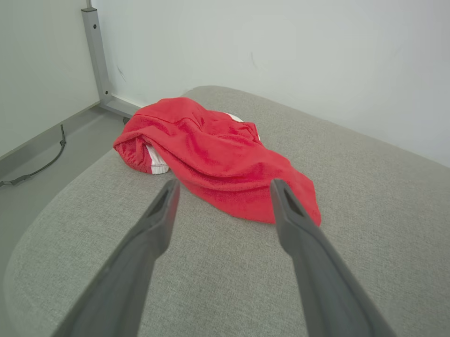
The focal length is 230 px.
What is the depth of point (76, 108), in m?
0.772
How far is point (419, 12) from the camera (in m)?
0.432
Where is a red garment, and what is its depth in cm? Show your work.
Pixel: (213, 152)
Edges: (132, 117), (317, 205)
Apparent size = √((317 − 132)² + (205 − 117)²) = 205 px
True size ≈ 25.9 cm
Depth = focal length × true size ÷ apparent size = 230 × 25.9 ÷ 205 = 29.1 cm
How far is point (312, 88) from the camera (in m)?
0.596
